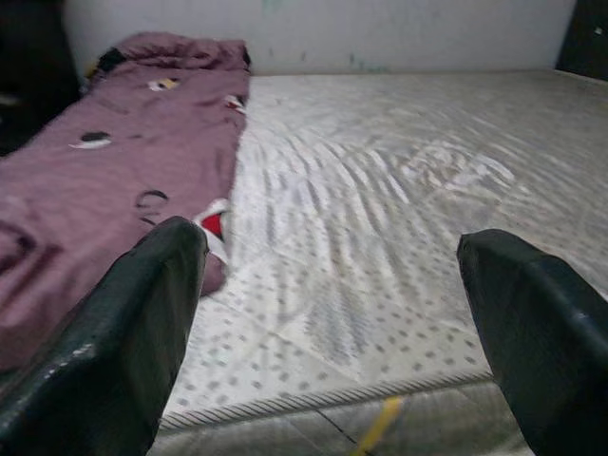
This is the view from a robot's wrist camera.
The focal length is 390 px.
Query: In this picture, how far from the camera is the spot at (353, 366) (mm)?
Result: 334 mm
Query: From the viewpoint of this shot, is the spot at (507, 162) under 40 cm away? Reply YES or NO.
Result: NO
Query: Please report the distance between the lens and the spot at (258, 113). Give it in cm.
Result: 101.4 cm
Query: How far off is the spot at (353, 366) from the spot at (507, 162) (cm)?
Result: 57.2 cm
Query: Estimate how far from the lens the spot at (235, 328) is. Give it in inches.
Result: 14.6 in
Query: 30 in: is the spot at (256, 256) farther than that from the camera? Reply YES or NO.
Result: NO
